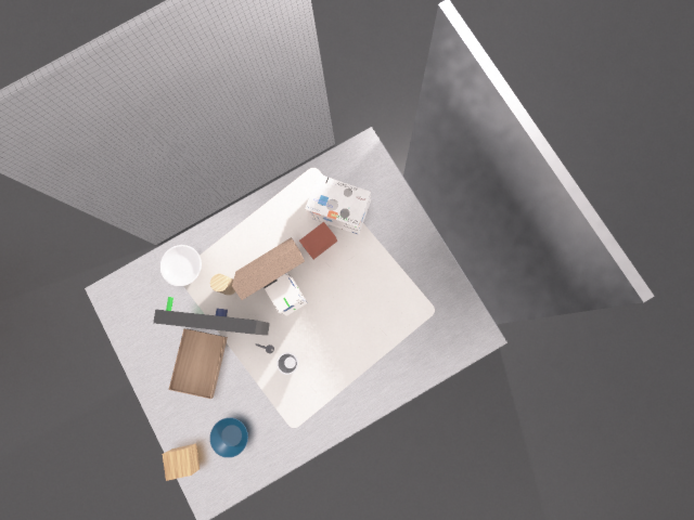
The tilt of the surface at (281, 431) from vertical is 90°.
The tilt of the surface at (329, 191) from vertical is 90°.
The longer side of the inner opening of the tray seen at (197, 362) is 133 millimetres.
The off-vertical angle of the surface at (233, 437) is 89°.
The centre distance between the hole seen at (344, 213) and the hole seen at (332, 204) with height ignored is 33 millimetres.
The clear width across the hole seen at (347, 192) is 20 millimetres.
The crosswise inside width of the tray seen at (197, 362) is 93 millimetres.
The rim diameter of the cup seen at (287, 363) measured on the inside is 41 millimetres.
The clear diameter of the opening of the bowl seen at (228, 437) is 80 millimetres.
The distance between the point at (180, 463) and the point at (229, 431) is 113 millimetres.
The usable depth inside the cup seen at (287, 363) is 35 millimetres.
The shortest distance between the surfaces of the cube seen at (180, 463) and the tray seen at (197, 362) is 102 millimetres.
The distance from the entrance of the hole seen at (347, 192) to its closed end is 12 millimetres.
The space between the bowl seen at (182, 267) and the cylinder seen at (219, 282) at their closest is 51 millimetres.
